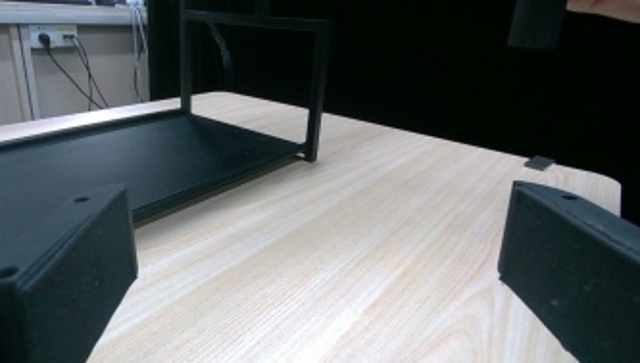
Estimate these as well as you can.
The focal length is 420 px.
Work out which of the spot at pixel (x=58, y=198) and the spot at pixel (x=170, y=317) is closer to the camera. spot at pixel (x=170, y=317)
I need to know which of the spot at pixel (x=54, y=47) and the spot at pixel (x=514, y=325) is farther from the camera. spot at pixel (x=54, y=47)
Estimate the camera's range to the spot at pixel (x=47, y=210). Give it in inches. 10.2
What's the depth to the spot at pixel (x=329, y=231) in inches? 10.7
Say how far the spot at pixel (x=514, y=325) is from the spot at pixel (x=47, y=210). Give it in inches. 11.0
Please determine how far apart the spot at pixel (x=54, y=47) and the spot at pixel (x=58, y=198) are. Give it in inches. 59.3
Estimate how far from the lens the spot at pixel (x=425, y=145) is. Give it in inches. 19.0
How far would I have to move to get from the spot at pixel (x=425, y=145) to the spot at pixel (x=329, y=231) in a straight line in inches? 9.8
